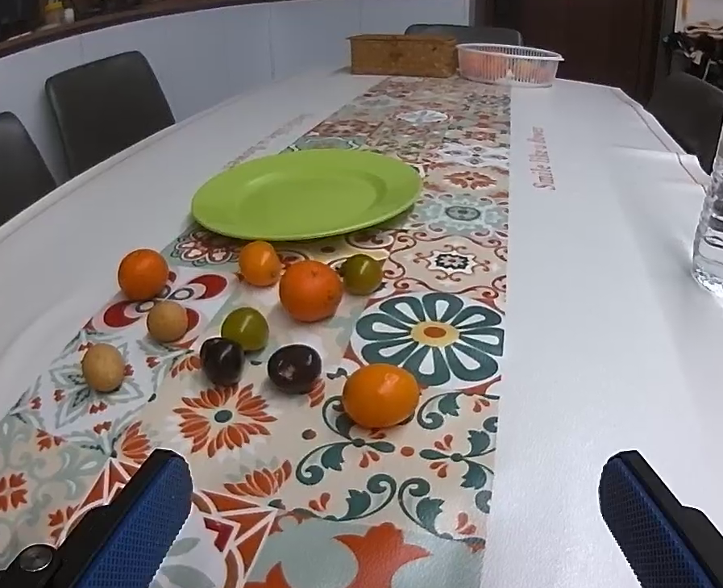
From the camera's viewpoint, the farther of pixel (317,226) and pixel (546,581) is pixel (317,226).
From the lens, pixel (119,217) is about 48.2 centimeters away.
Looking at pixel (660,424) and pixel (467,84), the camera sits closer to pixel (660,424).
The z-distance from the camera to pixel (448,477) is 21.2 centimeters.
Pixel (530,411) is at a depth of 24.3 centimeters.
